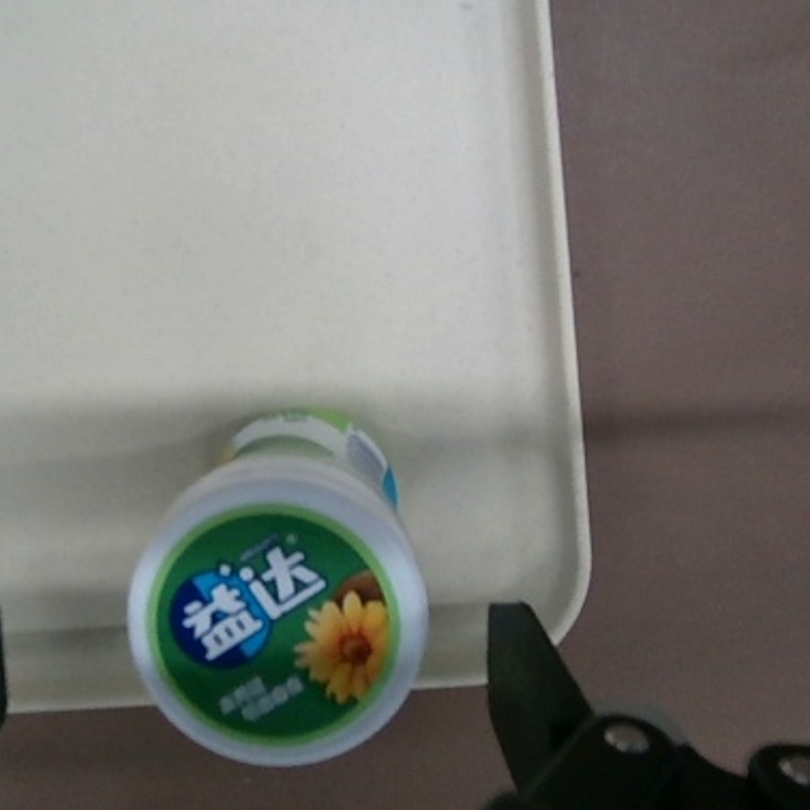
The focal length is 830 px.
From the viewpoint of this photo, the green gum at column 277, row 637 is 15.0 cm away.
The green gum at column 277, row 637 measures 5.4 cm across.
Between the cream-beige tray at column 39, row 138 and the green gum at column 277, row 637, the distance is 14.9 cm.
